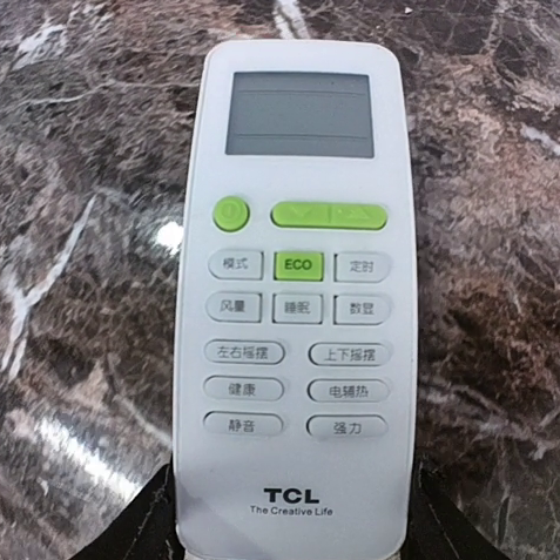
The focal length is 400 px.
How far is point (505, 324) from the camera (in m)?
0.10
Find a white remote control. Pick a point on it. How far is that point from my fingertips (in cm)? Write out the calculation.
Where the fingertips would meet: pixel (291, 486), depth ~ 9.4 cm
White remote control: pixel (295, 363), depth ~ 8.6 cm
Forward = object depth - fingertip depth = 8.6 - 9.4 = -0.8 cm
Right of the fingertips ~ 0.1 cm
Down from the fingertips ~ -3.5 cm
Straight-line distance = sqrt(forward**2 + right**2 + down**2) = sqrt((-0.8)**2 + 0.1**2 + (-3.5)**2) = 3.6 cm
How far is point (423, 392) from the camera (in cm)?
10.2
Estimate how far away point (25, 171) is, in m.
0.12
